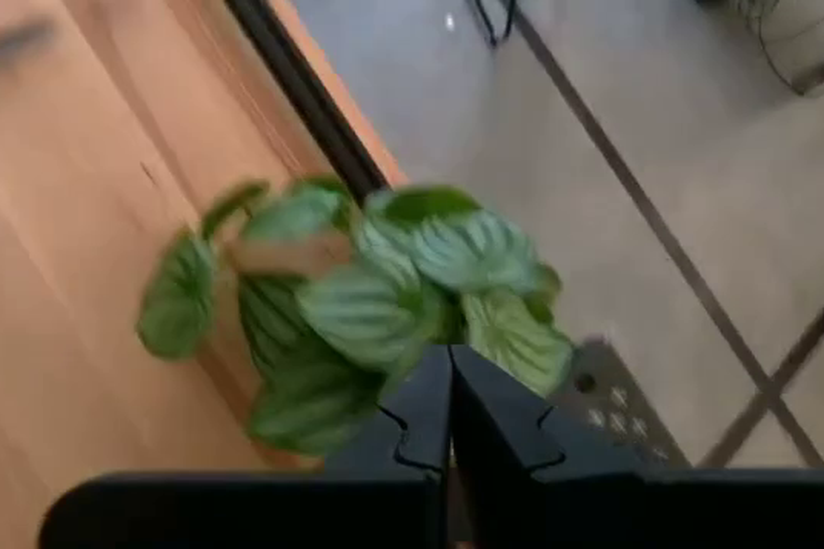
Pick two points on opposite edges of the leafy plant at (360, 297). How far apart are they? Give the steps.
Actual size ≈ 17.8 cm
Opposite edges: (151, 353), (534, 252)
Apparent size = √((534 - 151)² + (353 - 252)²) = 396 px
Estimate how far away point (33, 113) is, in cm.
28.8
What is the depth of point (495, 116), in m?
1.579
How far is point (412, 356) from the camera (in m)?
0.189
